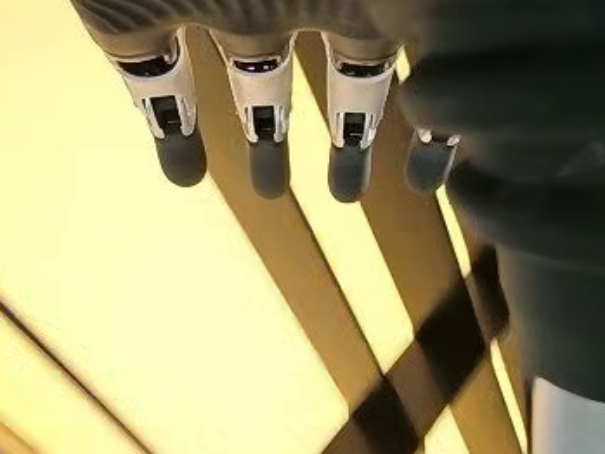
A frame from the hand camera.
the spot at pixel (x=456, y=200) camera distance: 7.9 centimeters
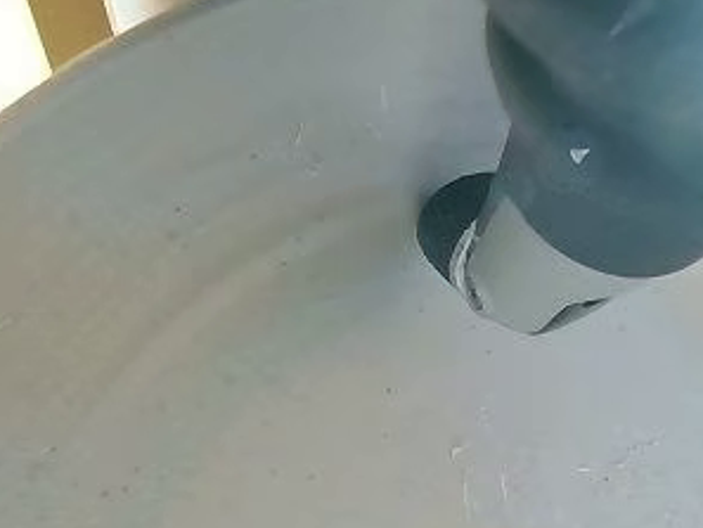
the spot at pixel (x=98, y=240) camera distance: 8.0 centimeters
